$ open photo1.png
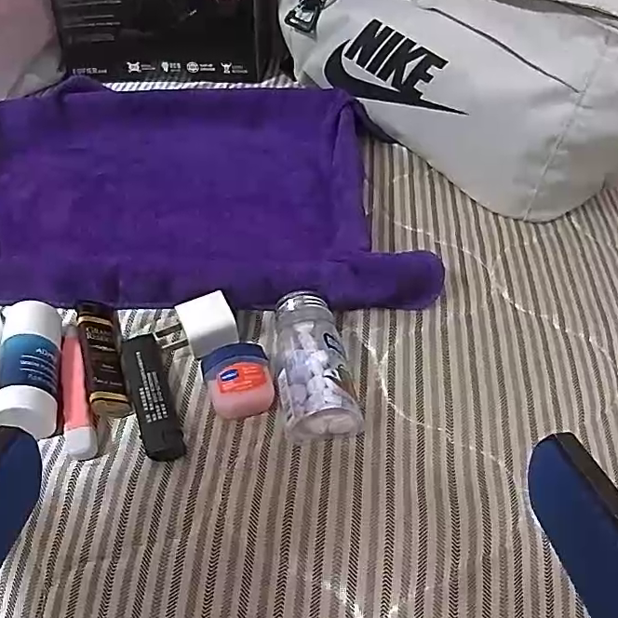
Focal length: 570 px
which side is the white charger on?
left
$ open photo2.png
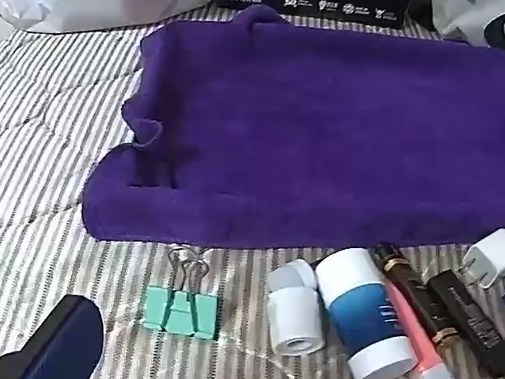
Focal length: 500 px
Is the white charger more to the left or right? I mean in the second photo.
right
